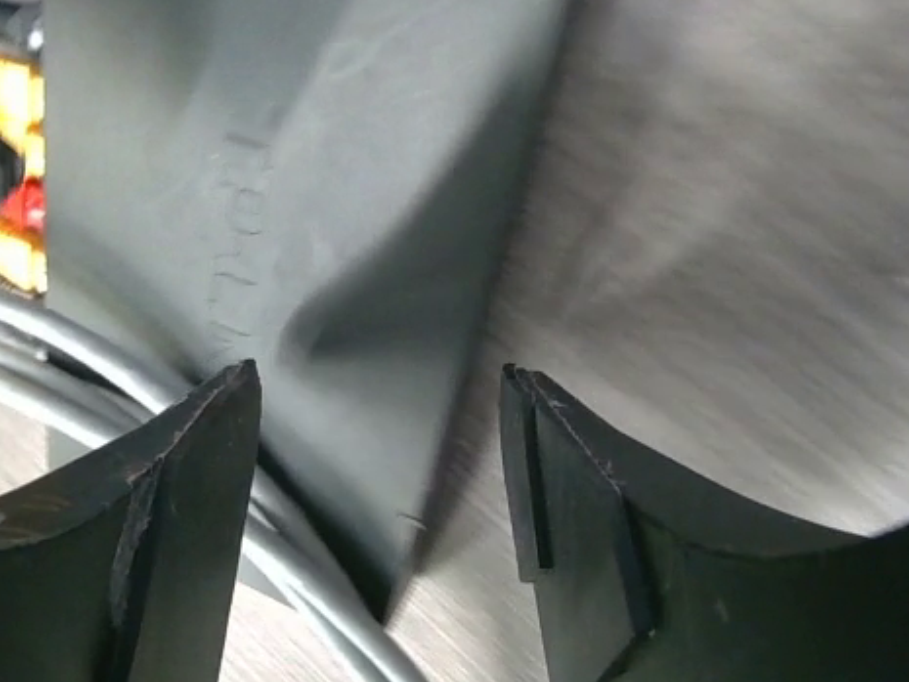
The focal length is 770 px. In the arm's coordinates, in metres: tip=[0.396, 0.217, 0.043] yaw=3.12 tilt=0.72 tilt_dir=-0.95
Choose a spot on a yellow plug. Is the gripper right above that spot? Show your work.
Yellow plug: pixel (10, 249)
Where the gripper would land: (392, 374)
Error right in the image: about -0.106 m
Error up in the image: about 0.014 m
Image right, in the arm's axes = (cos(yaw), sin(yaw)) = (cos(3.12), sin(3.12)) = (-1.000, 0.022)
Image up, in the arm's axes = (-sin(yaw), cos(yaw)) = (-0.022, -1.000)
Move = error right * image right + error up * image up = -0.106 * (-1.000, 0.022) + 0.014 * (-0.022, -1.000) = (0.106, -0.016) m
New position = tip + move = (0.396, 0.217) + (0.106, -0.016) = (0.502, 0.201) m
Distance to move = sqrt(0.106^2 + (-0.016)^2) = 0.107 m
Lined up (within 0.02 m)? 0.107 >= 0.02, so no
